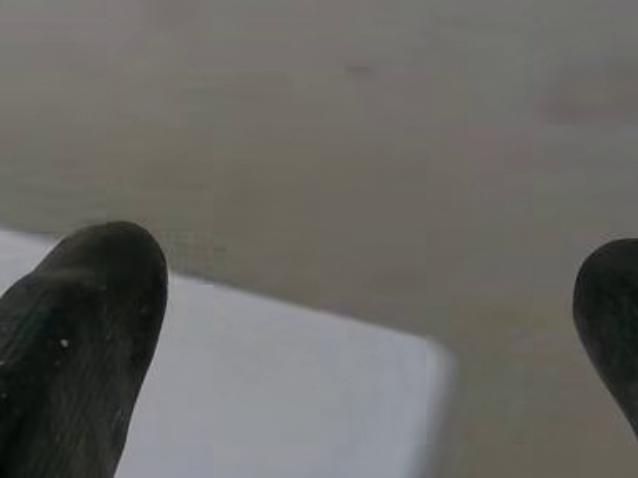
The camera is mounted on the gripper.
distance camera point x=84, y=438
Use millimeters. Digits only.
74

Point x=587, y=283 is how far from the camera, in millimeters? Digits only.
100

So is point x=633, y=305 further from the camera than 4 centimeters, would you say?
yes

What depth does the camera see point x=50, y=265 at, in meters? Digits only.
0.083

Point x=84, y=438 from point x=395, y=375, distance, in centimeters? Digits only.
32.0

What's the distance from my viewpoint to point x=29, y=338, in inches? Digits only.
2.7

